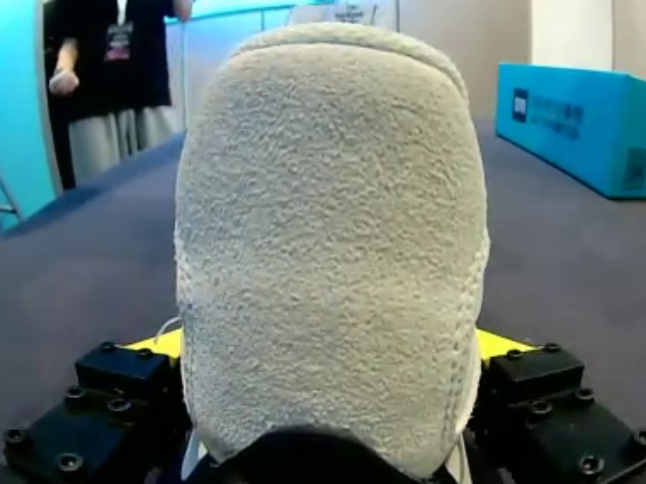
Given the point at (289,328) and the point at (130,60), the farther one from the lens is the point at (130,60).
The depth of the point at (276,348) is 68 mm.
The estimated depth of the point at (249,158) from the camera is 69 mm.
